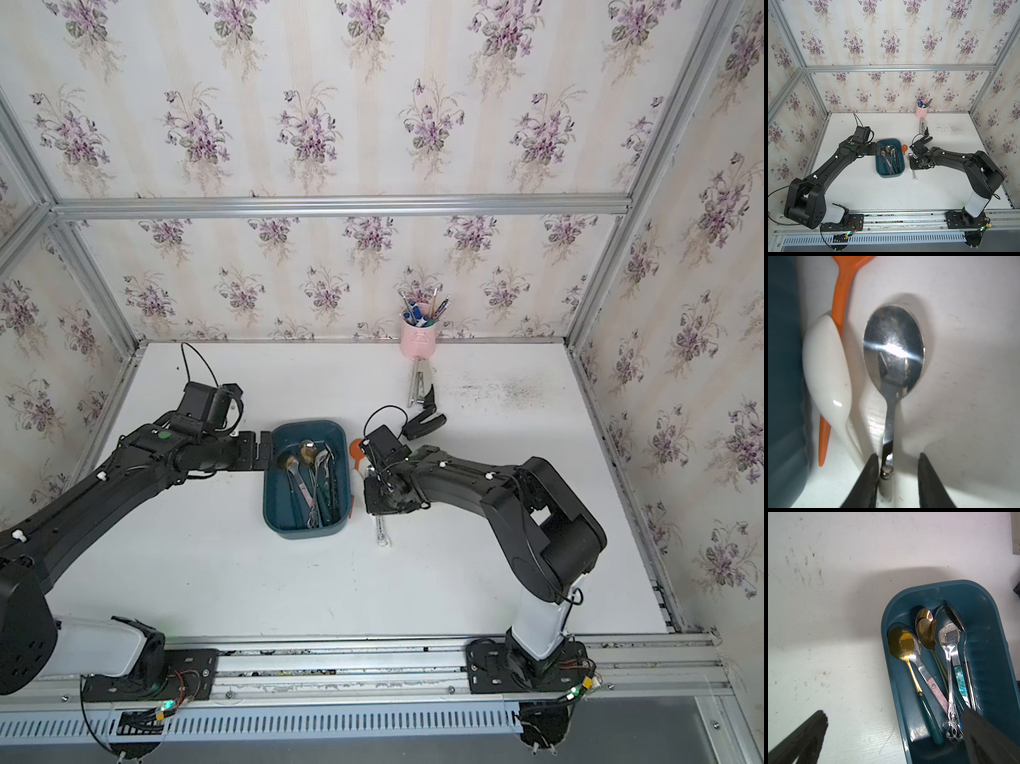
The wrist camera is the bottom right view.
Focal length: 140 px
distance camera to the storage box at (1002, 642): 194 mm
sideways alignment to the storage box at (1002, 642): right by 146 mm
